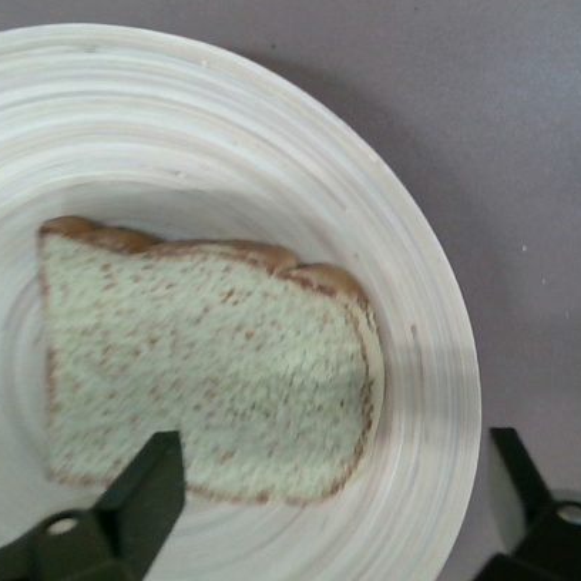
The bread @ (x=231, y=345) — how wide is it in reality?
Answer:
Roughly 5.1 in
Along the viewing direction, how far away is the plate @ (x=158, y=133)?
Answer:
Roughly 8.0 in
